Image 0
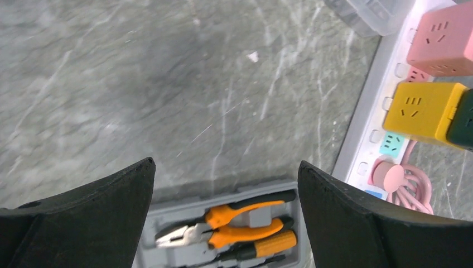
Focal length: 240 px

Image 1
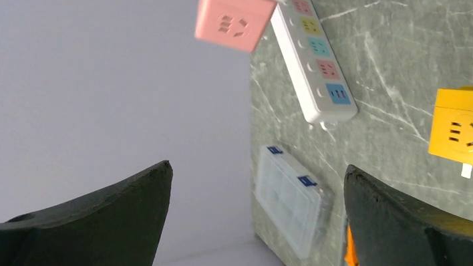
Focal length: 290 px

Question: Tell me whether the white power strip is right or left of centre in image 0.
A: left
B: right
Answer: B

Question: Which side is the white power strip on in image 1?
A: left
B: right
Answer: B

